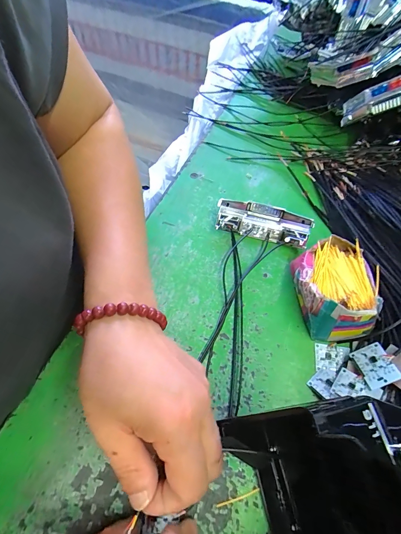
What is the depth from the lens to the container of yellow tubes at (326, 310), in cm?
26.7
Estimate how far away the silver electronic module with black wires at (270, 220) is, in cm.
31.3
